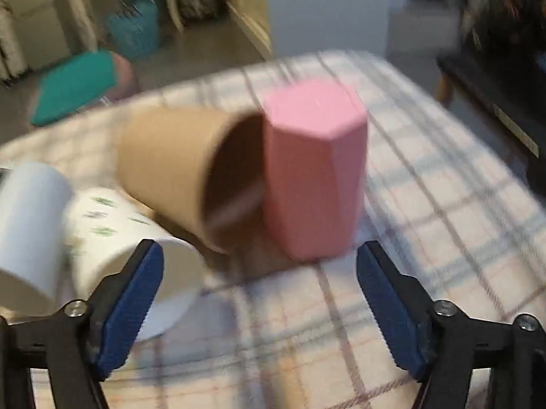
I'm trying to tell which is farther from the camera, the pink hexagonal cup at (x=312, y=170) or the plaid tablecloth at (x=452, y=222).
Farther: the plaid tablecloth
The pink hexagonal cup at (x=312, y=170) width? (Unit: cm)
About 5.2 cm.
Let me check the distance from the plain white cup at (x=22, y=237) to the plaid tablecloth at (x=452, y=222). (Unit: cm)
That's roughly 28.7 cm.
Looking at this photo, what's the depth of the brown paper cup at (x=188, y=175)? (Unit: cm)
Somewhere near 15.6 cm.
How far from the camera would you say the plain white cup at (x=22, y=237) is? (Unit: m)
0.153 m.
